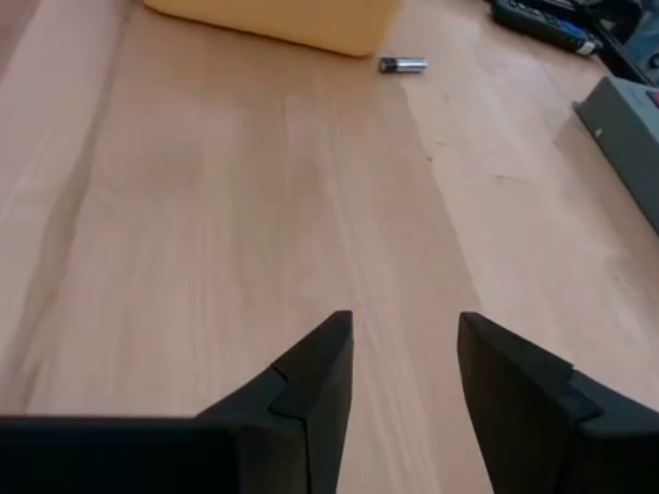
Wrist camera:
<question>distance camera pixel 10,22
(in cm)</question>
<answer>Looks like 26.0 centimeters.</answer>
<question>How far back from the lens is pixel 621,133 in cm?</question>
<answer>Looks like 34.5 centimeters.</answer>
<question>What's the spatial distance between pixel 538,383 and pixel 126,172 in cm?</question>
<answer>Roughly 20.8 centimeters in a straight line.</answer>
<question>how far away is pixel 538,383 from the camera in this shot
(in cm)</question>
<answer>Around 6.5 centimeters.</answer>
<question>What's the distance from my viewpoint to pixel 126,172 in cm?</question>
<answer>21.9 centimeters.</answer>
<question>I need to know which of pixel 515,406 and pixel 238,308 is farther from the camera.</question>
<answer>Pixel 238,308.</answer>
<question>how far between pixel 515,406 and pixel 10,22
(in cm)</question>
<answer>31.8 centimeters or so.</answer>
